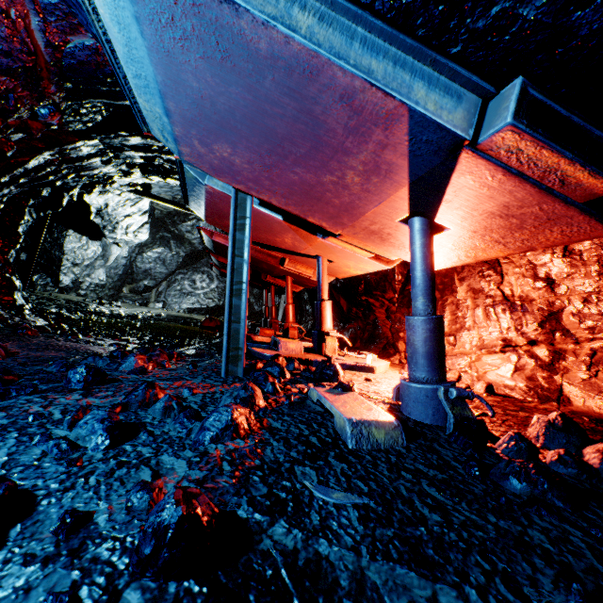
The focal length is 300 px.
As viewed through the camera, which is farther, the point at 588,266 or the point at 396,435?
the point at 588,266

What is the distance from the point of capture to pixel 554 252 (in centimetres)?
325

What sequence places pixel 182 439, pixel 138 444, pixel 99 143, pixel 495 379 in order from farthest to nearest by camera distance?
1. pixel 99 143
2. pixel 495 379
3. pixel 182 439
4. pixel 138 444

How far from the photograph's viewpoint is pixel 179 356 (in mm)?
3619

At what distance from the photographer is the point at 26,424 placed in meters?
1.50

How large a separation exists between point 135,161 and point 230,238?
4.57 metres

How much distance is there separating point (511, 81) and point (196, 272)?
18.1 m

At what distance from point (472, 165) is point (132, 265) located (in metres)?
17.9

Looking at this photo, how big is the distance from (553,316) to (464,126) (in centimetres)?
319

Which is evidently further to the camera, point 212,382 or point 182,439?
point 212,382

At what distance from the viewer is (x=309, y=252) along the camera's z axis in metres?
4.61

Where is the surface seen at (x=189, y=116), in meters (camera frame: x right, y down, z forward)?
(-0.70, -1.17, 1.90)

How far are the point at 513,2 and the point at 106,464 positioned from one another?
7.60 feet

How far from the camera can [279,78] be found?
1364 millimetres

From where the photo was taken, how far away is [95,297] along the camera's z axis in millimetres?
14359

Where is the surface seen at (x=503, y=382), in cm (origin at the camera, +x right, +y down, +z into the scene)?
(257, 103, 384)

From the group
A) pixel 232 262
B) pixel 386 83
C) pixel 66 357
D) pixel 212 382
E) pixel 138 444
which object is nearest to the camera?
pixel 386 83

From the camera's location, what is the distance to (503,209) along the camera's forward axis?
1729 mm

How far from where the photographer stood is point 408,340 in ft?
7.12

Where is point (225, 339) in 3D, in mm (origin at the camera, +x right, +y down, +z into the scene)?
(-704, 354, 2797)

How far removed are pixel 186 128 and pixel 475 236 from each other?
2150mm

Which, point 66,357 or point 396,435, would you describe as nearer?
point 396,435

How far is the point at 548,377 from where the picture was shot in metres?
3.47
